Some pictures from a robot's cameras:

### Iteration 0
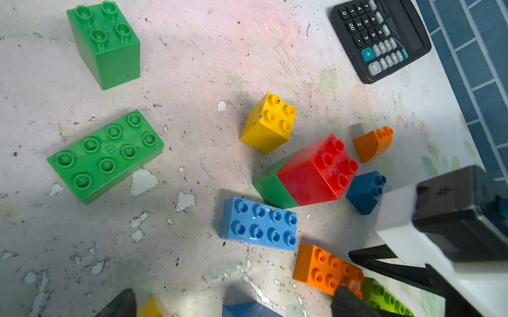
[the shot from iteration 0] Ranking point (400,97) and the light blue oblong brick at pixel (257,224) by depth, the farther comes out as point (400,97).

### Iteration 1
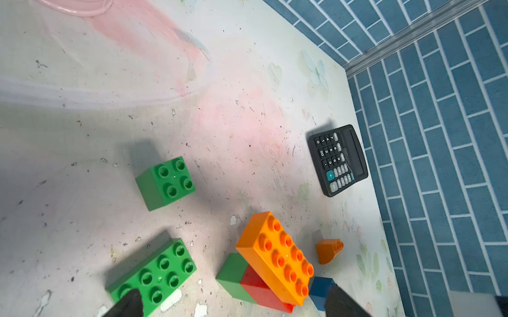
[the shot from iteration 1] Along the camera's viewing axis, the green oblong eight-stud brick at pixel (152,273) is 16cm out.

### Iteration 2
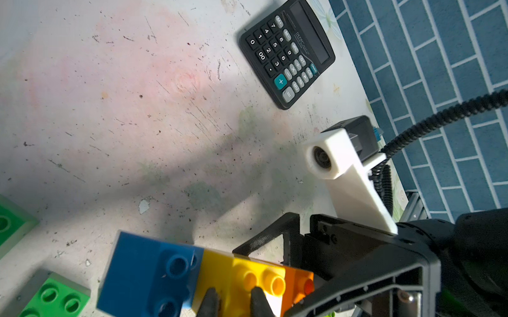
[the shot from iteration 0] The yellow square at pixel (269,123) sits 18cm from the camera.
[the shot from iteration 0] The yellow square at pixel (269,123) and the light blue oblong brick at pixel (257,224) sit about 8cm from each other.
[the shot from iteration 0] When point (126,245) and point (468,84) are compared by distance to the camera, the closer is point (126,245).
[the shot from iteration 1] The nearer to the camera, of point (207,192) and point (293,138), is point (207,192).
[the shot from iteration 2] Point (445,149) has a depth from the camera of 53cm.
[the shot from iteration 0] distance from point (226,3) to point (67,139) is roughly 21cm
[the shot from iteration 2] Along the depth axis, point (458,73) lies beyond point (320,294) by 37cm.
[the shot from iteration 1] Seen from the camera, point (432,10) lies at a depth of 63cm.
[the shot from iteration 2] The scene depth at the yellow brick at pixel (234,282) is 9cm.
